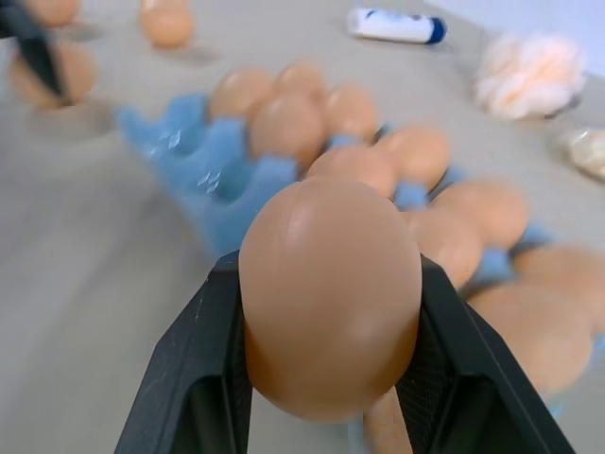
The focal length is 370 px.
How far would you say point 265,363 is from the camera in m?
0.067

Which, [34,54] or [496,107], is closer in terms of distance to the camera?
[34,54]

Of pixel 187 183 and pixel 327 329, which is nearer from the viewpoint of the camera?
pixel 327 329

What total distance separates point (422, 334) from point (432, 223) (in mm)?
106

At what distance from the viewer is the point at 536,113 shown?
0.378 m

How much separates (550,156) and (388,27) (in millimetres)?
270

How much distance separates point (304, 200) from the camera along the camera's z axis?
0.070m

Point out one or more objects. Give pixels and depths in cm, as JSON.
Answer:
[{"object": "egg", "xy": [329, 295], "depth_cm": 6.3}]

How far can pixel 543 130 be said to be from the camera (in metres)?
0.368

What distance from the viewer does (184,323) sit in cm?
6.3

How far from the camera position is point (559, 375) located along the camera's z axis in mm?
138

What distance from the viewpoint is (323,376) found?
6.4 cm

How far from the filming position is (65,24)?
0.359m

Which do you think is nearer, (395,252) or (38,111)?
(395,252)

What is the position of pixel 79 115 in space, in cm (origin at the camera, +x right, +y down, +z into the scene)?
(-15.2, -7.6, 25.8)

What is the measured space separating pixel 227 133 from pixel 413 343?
0.171 meters

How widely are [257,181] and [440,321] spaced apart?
0.452 ft

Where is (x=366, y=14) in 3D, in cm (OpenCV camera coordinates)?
(8.8, -26.9, 47.6)
